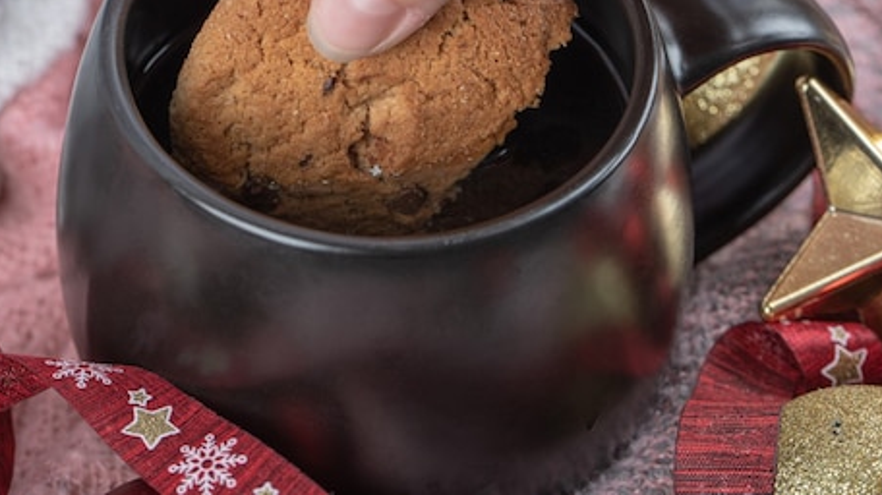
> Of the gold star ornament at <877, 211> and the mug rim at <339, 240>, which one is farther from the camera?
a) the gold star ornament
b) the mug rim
a
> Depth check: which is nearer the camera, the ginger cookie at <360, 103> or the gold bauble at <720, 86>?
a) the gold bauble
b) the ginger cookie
b
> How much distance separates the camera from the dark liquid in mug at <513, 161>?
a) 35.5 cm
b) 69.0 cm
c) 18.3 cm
a
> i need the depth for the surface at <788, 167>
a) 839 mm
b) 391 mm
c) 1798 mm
b
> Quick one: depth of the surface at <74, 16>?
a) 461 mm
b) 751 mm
a
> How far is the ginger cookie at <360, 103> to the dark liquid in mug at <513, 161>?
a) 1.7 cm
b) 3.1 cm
b
